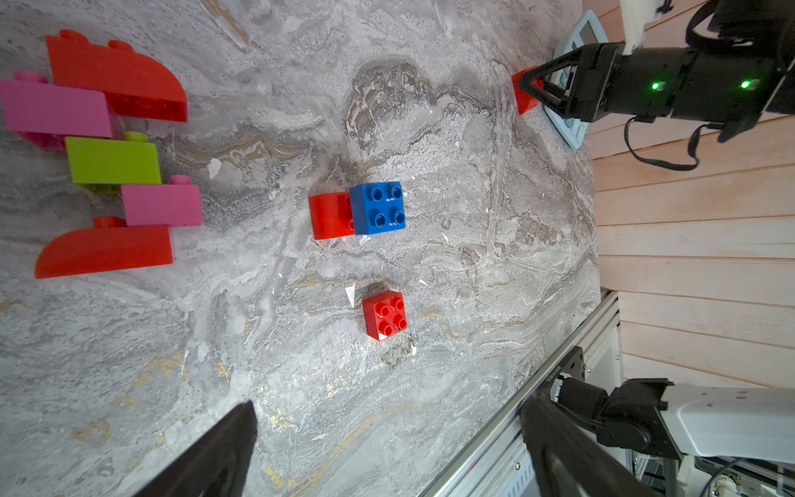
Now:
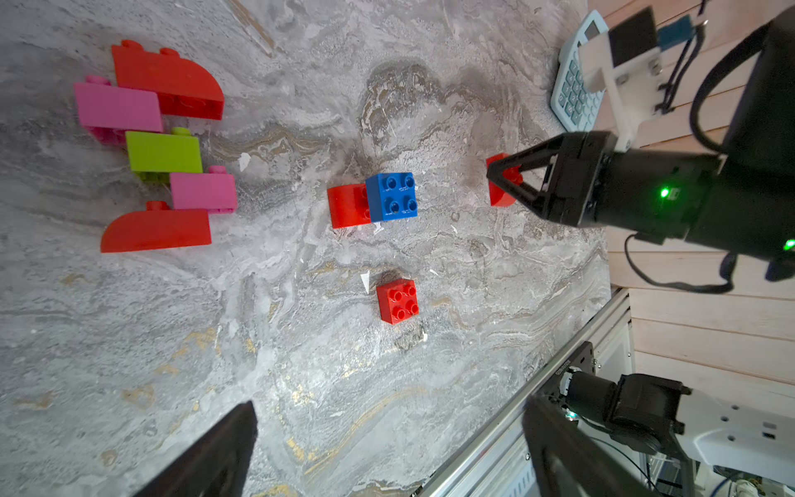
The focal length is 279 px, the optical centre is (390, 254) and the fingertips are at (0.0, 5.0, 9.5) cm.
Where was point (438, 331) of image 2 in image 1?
[427, 344]
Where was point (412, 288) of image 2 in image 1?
[400, 301]
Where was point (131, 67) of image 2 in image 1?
[71, 62]
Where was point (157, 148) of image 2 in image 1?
[104, 157]
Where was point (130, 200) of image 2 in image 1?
[78, 213]
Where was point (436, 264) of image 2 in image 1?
[426, 274]
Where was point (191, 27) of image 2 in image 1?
[151, 16]
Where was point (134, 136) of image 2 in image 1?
[76, 143]
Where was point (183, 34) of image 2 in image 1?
[141, 24]
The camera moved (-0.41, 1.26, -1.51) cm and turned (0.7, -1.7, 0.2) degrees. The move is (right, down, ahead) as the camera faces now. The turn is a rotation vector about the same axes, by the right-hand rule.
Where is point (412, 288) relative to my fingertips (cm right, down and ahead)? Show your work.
In image 1: (400, 301)
Lens distortion: small
Without the rotation = (400, 301) rotated by (-0.7, 1.7, -0.2) degrees = (409, 305)
Parallax in y = 305 - 288 = 17 px
Pixels from centre = 305 - 254 = 51 px
Depth = (focal length * move down - pixels from centre * move ahead) / parallax = (279 * 1.26 - 51 * (-1.51)) / 17 = (351.54 - (-77.01)) / 17 = 428.55 / 17 = 25.2 cm
Right of the camera ~ 2.0 cm
Down from the camera ~ 2.8 cm
From the fingertips = (right, down, depth) - fingertips = (2.0, 2.8, 25.2) - (0.0, 5.0, 9.5) = (2.0, -2.2, 15.7) cm
Would closing now pinch that exact spot? no
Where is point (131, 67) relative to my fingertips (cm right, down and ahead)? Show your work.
In image 1: (71, 62)
Lens distortion: small
Without the rotation = (71, 62) rotated by (-0.7, 1.7, -0.2) degrees = (91, 74)
Parallax in x = 91 - 131 = -40 px
Pixels from centre = 91 - 390 = -299 px
Depth = (focal length * move right - pixels from centre * move ahead) / parallax = (279 * (-0.41) - (-299) * (-1.51)) / (-40) = (-114.39 - 451.49) / (-40) = -565.88 / (-40) = 14.1 cm
Right of the camera ~ -13.1 cm
Down from the camera ~ -8.9 cm
From the fingertips = (right, down, depth) - fingertips = (-13.1, -8.9, 14.1) - (0.0, 5.0, 9.5) = (-13.1, -13.9, 4.6) cm
Would closing now pinch that exact spot? no
